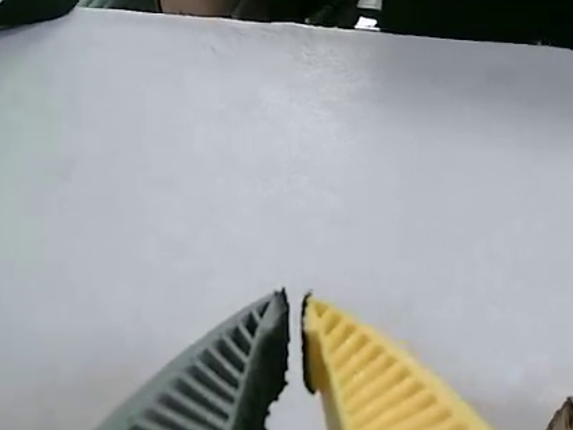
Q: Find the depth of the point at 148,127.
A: Depth: 334 millimetres.
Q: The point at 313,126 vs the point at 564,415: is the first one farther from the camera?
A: Yes
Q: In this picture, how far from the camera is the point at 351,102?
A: Estimated at 343 millimetres.
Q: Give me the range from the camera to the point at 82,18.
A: Close to 397 millimetres.
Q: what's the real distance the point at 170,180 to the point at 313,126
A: That's roughly 83 millimetres.
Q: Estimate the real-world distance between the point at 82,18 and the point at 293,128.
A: It comes to 168 millimetres.
